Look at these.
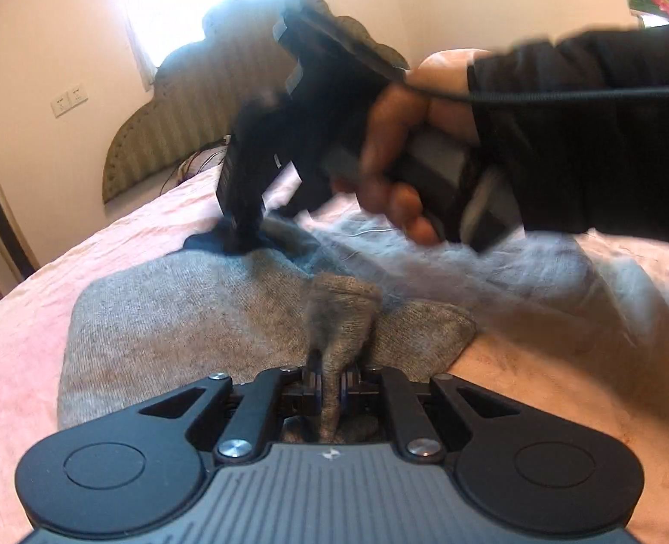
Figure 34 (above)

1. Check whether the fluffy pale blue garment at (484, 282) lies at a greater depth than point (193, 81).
no
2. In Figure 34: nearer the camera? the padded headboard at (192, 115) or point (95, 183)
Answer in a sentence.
That would be point (95, 183).
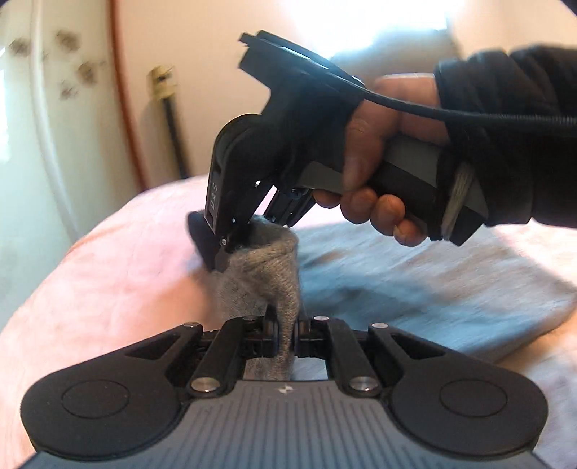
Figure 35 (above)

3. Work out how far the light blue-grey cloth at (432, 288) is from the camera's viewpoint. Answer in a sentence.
It's 21.5 centimeters away.
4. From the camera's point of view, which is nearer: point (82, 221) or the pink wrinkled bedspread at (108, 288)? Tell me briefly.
The pink wrinkled bedspread at (108, 288).
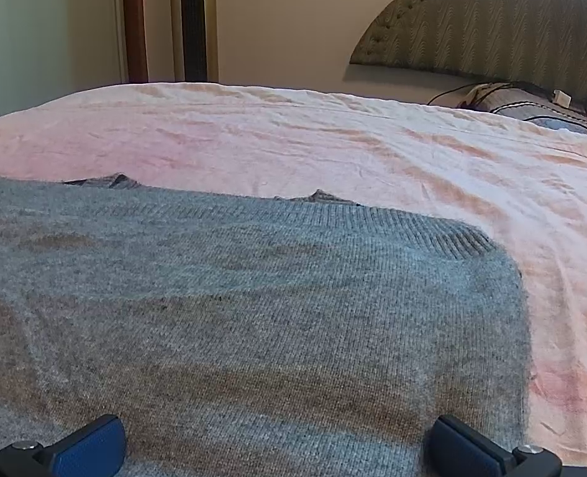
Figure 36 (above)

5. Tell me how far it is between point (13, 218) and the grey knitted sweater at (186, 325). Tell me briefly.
Just about 16.8 centimeters.
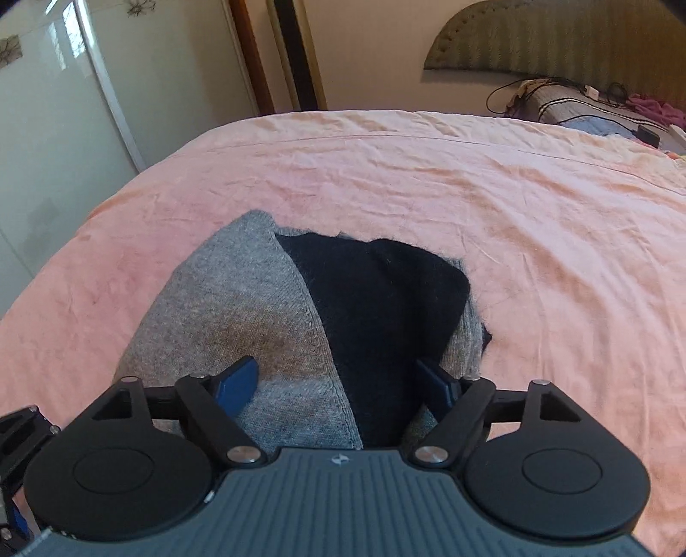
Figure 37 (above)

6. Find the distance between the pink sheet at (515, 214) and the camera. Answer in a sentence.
The depth is 24.9 centimeters.
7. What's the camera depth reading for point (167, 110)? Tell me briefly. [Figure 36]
Around 59.2 centimeters.
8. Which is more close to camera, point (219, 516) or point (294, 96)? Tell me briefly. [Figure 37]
Point (219, 516), it seems.
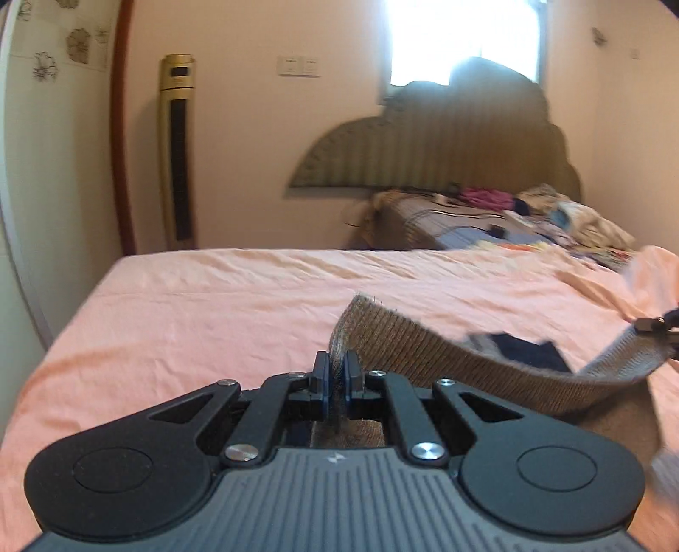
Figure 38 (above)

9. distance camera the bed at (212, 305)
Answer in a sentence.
It's roughly 44.6 centimeters from the lens.
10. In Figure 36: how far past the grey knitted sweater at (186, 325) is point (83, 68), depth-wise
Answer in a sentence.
The gap is 112.3 centimeters.
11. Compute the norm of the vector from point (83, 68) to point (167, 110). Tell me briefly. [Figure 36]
Around 92.8 centimeters.
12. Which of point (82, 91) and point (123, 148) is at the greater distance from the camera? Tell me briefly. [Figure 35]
Point (123, 148), by depth.
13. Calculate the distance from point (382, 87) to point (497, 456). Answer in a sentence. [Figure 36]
The distance is about 142.5 centimeters.
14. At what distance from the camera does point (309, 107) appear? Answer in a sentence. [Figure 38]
Its depth is about 116.3 centimeters.
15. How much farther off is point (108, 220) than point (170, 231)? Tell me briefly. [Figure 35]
Estimated 11.3 centimeters.
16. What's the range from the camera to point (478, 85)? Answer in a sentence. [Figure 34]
The camera is 11.2 centimeters from point (478, 85).
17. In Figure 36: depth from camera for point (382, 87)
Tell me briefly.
Somewhere near 138.7 centimeters.
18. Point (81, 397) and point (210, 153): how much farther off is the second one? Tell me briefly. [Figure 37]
About 32.5 centimeters.
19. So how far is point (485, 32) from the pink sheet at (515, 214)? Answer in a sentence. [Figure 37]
I'd say 107.1 centimeters.
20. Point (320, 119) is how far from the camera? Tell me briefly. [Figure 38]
119.8 centimeters.
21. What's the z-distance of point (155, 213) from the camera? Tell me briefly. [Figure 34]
54.3 centimeters, roughly.
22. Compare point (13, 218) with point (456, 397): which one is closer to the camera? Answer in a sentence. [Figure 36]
Point (456, 397) is nearer.
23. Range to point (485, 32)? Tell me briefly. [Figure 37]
About 78.0 centimeters.
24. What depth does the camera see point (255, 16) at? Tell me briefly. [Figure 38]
91.7 centimeters or so.
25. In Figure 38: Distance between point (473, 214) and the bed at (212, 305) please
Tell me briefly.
Looks like 109.7 centimeters.
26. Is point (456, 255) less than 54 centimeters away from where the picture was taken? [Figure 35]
yes
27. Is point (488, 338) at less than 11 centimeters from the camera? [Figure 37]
no
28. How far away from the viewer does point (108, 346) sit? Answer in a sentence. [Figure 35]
I'd say 21.4 centimeters.
